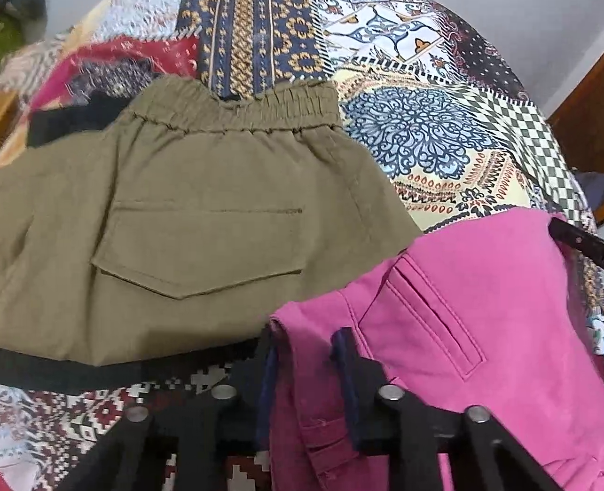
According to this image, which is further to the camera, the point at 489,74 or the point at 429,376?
the point at 489,74

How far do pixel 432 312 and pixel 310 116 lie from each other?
148mm

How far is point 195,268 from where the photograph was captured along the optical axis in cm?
13.7

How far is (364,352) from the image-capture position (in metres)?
0.112

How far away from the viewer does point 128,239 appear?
14.3cm

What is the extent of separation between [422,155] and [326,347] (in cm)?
15.1

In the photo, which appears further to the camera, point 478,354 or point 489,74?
point 489,74

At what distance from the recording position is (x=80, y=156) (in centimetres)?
15.8

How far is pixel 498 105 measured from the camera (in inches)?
12.02

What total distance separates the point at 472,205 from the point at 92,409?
25.6 centimetres

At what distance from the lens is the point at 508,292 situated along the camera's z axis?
11.5 centimetres

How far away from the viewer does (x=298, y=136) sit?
185mm

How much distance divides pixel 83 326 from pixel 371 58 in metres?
0.363

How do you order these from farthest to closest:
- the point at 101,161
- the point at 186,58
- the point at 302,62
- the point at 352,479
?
the point at 302,62 > the point at 186,58 > the point at 101,161 > the point at 352,479

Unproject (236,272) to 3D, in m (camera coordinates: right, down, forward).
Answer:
(-0.031, 0.012, 0.136)

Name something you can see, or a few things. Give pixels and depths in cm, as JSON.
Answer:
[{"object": "pink pants", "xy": [471, 329], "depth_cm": 10.9}, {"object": "dark garment", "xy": [72, 372], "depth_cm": 12.0}, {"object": "patchwork bedspread", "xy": [424, 141], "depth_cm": 19.1}]

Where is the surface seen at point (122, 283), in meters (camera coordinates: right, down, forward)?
(-0.097, 0.019, 0.134)

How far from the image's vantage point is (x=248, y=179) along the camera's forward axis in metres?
0.164
